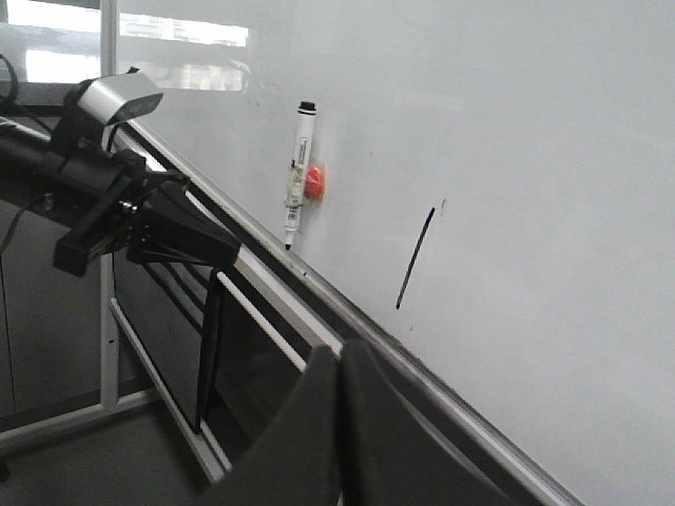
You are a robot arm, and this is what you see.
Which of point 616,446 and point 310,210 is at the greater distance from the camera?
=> Probably point 310,210.
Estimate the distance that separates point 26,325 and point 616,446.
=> About 1097mm, straight-line.
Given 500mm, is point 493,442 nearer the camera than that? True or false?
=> True.
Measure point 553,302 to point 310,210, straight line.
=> It's about 240mm.
